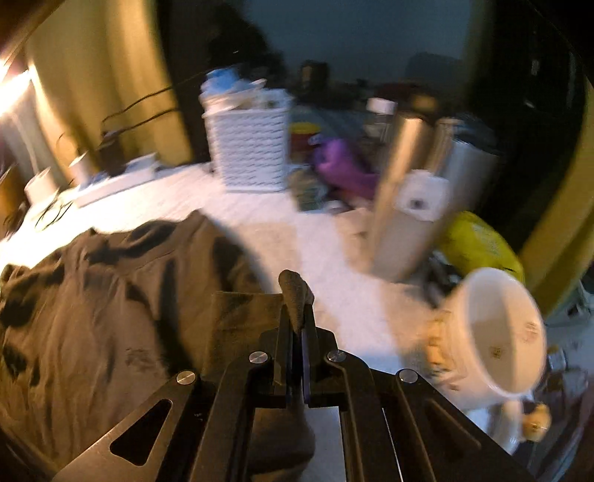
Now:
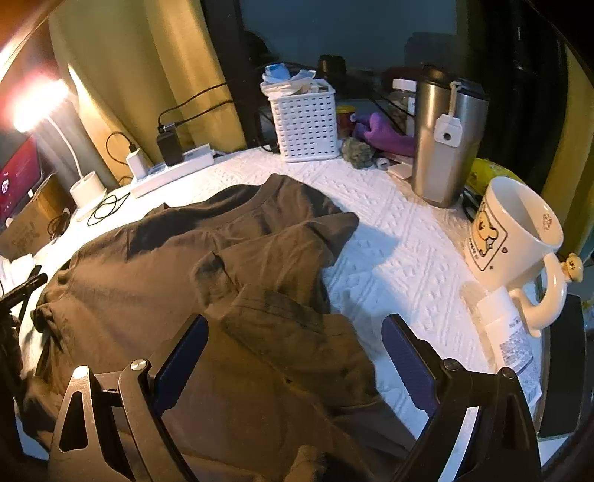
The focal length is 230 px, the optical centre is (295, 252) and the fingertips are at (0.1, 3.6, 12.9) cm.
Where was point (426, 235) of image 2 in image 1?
[361, 324]
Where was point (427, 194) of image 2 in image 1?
[377, 265]
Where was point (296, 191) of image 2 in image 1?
[208, 243]
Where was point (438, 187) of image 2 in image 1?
[392, 263]
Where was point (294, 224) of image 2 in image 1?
[194, 289]
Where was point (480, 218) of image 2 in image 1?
[433, 332]
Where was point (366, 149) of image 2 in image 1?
[312, 189]
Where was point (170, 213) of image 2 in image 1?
[89, 246]
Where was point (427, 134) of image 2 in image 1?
[391, 189]
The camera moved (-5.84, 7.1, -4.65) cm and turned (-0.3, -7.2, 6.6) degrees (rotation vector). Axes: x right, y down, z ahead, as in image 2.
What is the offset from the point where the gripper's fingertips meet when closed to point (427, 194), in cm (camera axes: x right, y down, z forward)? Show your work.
In image 1: (377, 265)
Lens distortion: too large to triangulate
Depth by eye ≈ 23.3 cm
Right of the camera ≈ 15.6 cm
Down from the camera ≈ -6.9 cm
From the fingertips = (right, down, depth) - fingertips = (15.6, -6.9, 23.3) - (0.1, 3.6, 12.9) = (15.5, -10.5, 10.4) cm
Would closing now pinch that exact spot? no
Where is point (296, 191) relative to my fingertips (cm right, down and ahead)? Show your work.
In image 1: (208, 243)
Lens distortion: small
Without the rotation = (208, 243) rotated by (0.3, 7.2, -6.6) degrees = (239, 250)
Parallax in y = 250 - 191 = 59 px
Pixels from centre = 250 - 252 = -2 px
Depth = (focal length * move down - pixels from centre * move ahead) / parallax = (230 * 7.1 - (-2) * (-4.65)) / 59 = (1633 - 9.3) / 59 = 1623.7 / 59 = 27.5 cm
Right of the camera ≈ 0.1 cm
Down from the camera ≈ -7.6 cm
From the fingertips = (right, down, depth) - fingertips = (0.1, -7.6, 27.5) - (0.1, 3.6, 12.9) = (0.0, -11.2, 14.6) cm
Would closing now pinch that exact spot? no
